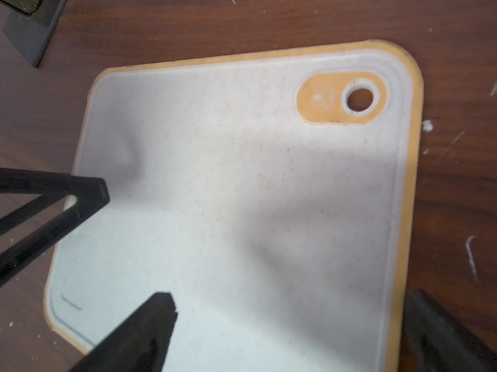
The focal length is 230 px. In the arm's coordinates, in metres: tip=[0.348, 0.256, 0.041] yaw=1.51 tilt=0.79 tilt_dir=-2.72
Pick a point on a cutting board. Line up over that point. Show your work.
Cutting board: at (253, 156)
Where the gripper would land: (296, 285)
Gap right in the picture ≈ -0.024 m
Gap up in the picture ≈ 0.061 m
Picture right, in the arm's axes = (cos(yaw), sin(yaw)) = (cos(1.51), sin(1.51)) = (0.061, 0.998)
Picture up, in the arm's axes = (-sin(yaw), cos(yaw)) = (-0.998, 0.061)
Move = gap right × picture right + gap up × picture up = -0.024 × (0.061, 0.998) + 0.061 × (-0.998, 0.061) = (-0.062, -0.020) m
Target = tip + move = (0.348, 0.256) + (-0.062, -0.020) = (0.286, 0.236) m
Distance to move = √((-0.062)² + (-0.020)²) = 0.065 m
Already lined up (within 0.02 m)? 0.065 ≥ 0.02, so no
